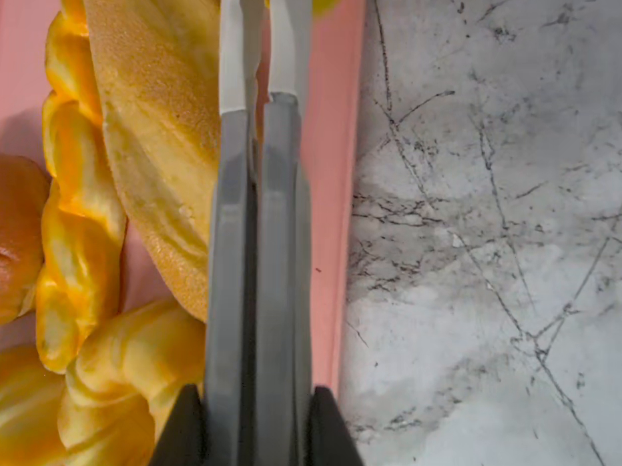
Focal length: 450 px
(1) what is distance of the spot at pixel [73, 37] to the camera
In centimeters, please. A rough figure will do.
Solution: 22 centimeters
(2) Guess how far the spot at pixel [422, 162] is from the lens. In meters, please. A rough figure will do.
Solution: 0.19 meters
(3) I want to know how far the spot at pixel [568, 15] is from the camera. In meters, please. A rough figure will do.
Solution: 0.17 meters
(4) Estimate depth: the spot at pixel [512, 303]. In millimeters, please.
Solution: 184 millimeters
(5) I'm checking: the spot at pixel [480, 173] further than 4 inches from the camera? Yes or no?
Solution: Yes
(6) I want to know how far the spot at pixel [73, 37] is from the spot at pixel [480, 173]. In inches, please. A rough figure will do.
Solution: 8 inches
